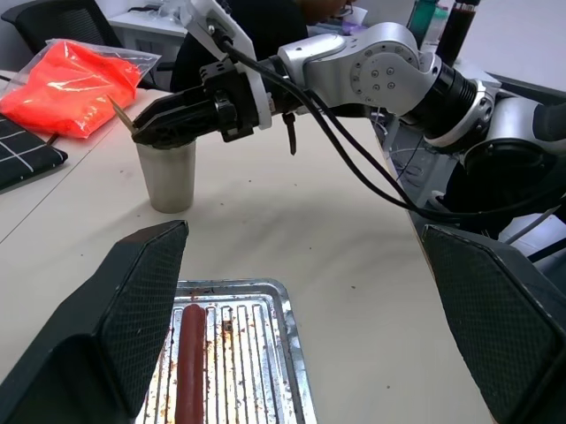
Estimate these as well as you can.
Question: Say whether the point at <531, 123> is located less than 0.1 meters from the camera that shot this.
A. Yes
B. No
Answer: B

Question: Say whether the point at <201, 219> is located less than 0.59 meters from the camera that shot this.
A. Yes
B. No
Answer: A

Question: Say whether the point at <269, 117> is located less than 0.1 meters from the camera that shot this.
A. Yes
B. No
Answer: B

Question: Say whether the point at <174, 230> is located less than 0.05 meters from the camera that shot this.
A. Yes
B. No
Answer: B

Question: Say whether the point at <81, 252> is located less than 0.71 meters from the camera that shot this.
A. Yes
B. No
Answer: A

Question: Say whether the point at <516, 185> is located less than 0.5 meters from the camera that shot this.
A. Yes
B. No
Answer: A

